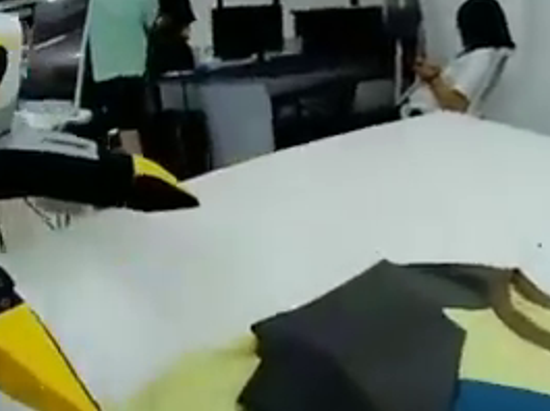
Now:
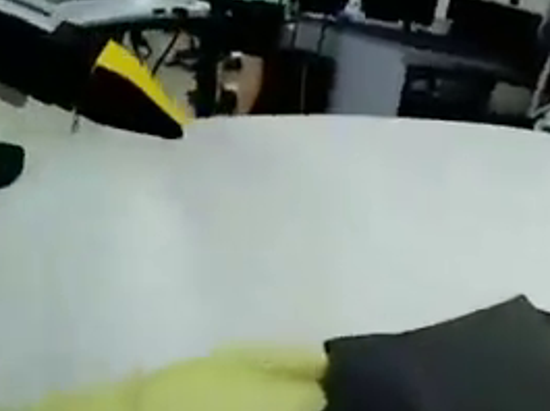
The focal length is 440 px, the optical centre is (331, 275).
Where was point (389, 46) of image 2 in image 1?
[250, 82]
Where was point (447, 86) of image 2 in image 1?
[312, 102]
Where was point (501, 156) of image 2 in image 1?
[360, 158]
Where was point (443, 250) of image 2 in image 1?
[321, 248]
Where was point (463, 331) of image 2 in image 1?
[344, 295]
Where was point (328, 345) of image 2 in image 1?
[254, 328]
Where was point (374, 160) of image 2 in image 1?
[256, 199]
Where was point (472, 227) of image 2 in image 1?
[341, 224]
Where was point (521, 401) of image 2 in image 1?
[394, 325]
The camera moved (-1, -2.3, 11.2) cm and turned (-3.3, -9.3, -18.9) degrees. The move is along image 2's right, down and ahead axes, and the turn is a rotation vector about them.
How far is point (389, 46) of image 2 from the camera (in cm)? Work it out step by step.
In image 1: (250, 82)
Lens distortion: too large to triangulate
Depth ~ 188.6 cm
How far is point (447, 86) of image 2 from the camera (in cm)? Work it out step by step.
In image 1: (312, 102)
Lens distortion: too large to triangulate
Depth ~ 197.1 cm
